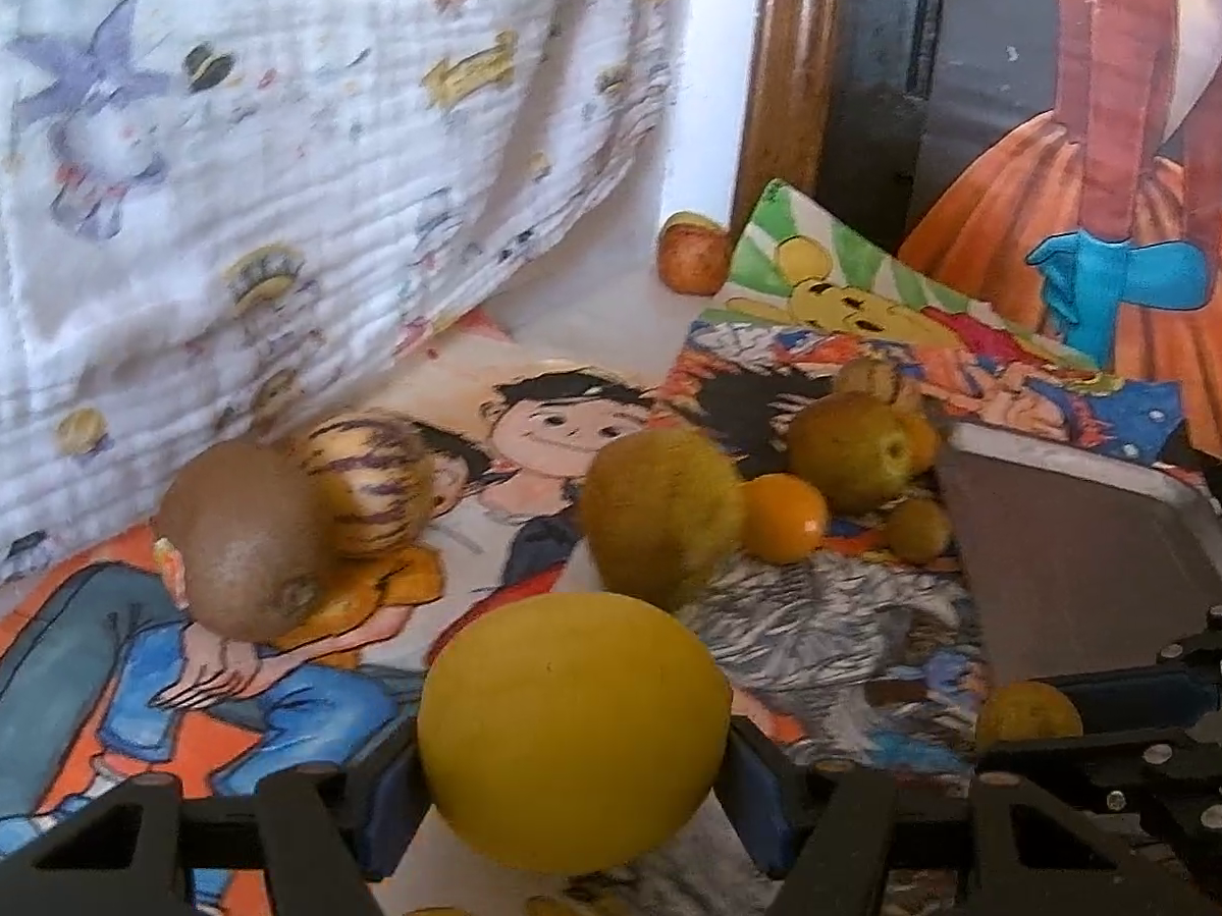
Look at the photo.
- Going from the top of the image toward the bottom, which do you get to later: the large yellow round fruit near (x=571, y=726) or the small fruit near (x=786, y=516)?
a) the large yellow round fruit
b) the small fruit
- a
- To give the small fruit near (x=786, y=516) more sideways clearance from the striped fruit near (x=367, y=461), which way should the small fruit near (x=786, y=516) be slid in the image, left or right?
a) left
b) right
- b
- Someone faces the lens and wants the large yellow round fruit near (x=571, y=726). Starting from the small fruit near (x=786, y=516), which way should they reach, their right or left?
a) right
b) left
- a
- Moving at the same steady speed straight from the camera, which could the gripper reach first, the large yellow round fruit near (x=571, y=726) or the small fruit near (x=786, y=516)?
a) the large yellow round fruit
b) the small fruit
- a
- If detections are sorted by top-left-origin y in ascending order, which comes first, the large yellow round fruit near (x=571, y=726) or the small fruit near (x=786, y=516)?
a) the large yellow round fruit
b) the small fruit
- b
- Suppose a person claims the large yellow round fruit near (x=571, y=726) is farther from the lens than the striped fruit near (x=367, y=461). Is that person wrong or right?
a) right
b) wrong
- b
